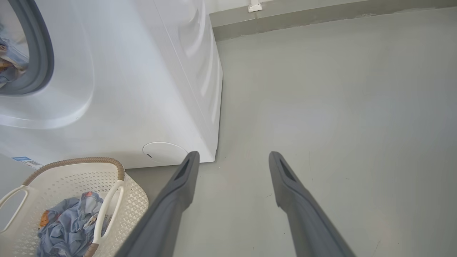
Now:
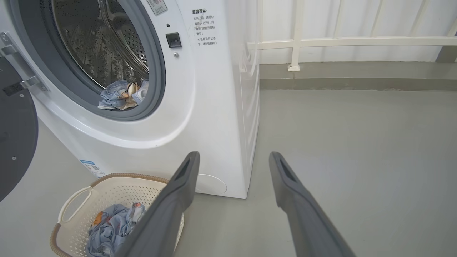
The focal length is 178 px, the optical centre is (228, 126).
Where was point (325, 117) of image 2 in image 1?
[295, 57]
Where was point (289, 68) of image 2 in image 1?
[249, 9]
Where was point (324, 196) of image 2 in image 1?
[300, 140]
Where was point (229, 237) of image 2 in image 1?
[200, 206]
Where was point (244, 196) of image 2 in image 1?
[211, 159]
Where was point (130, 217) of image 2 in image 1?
[81, 209]
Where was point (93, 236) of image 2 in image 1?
[43, 239]
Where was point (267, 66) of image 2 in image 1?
[225, 12]
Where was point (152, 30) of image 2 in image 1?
out of view
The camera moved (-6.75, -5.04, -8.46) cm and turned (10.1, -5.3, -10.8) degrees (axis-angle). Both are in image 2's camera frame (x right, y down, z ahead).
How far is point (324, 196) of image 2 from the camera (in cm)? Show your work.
Same point in image 1: (300, 140)
Lens distortion: small
Corrected for the turn = (300, 140) rotated by (-10.1, 5.3, 10.8) degrees = (316, 190)
Parallax in x = 316 - 324 = -8 px, too small to triangulate
Estimated depth ≈ 49.6 cm
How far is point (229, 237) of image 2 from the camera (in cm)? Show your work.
Same point in image 1: (200, 206)
Lens distortion: small
Corrected for the turn = (200, 206) rotated by (-10.1, 5.3, 10.8) degrees = (196, 240)
Parallax in x = 196 - 229 = -33 px
Pixels from centre = 196 - 228 = -32 px
Depth = (focal length · move right - pixels from centre · move ahead) / parallax = (178 · (-6.75) - (-32) · (-8.46)) / (-33) = (-1201.5 - 270.72) / (-33) = -1472.22 / (-33) = 44.6 cm
